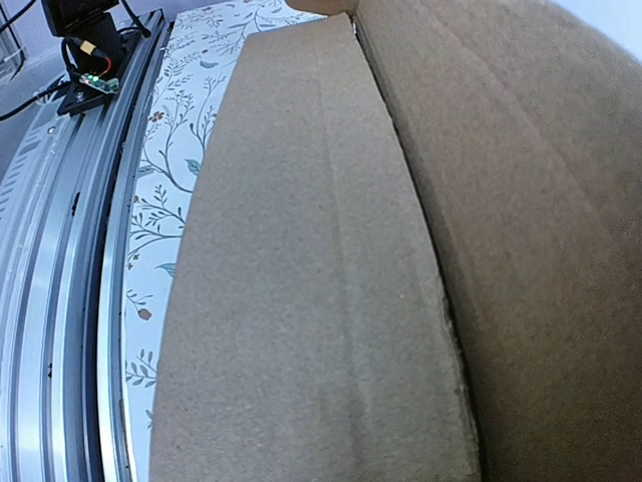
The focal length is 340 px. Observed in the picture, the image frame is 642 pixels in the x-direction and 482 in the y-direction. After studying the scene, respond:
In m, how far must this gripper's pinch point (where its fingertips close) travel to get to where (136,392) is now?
0.104

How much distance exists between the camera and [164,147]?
0.769ft

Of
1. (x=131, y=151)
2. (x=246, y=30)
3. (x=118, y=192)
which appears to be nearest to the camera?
(x=118, y=192)

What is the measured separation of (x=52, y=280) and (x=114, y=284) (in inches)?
1.79

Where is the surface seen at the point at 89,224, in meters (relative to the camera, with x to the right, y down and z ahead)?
(-0.161, -0.010, 0.200)

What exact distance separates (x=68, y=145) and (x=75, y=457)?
10.19 inches

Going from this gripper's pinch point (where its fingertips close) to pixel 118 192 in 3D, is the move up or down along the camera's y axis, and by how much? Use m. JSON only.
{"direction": "up", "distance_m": 0.087}

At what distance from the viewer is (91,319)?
172 mm

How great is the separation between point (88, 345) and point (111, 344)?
1.6 centimetres

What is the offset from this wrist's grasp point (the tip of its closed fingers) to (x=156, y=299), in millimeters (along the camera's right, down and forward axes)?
(-89, -20, 73)

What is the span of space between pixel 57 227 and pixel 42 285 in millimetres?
47

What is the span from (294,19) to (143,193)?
0.304 metres

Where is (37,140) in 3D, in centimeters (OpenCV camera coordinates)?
(-29.2, -10.2, 25.7)

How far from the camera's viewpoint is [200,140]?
236 mm

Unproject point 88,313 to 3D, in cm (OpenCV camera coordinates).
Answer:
(-14.2, 4.5, 17.2)

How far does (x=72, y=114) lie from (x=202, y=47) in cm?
16.3

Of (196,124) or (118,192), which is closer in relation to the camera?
(118,192)

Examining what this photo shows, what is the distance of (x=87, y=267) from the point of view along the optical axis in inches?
7.28

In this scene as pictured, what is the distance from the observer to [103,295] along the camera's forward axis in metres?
0.184

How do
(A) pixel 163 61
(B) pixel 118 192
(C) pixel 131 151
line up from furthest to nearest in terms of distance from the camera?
(A) pixel 163 61, (C) pixel 131 151, (B) pixel 118 192

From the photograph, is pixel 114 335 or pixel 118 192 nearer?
pixel 114 335

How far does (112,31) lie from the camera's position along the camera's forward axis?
29.3 centimetres

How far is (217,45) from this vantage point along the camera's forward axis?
1.098 feet

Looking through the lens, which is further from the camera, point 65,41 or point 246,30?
point 246,30

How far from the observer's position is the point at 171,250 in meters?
0.183

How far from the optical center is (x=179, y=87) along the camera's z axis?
0.284 m
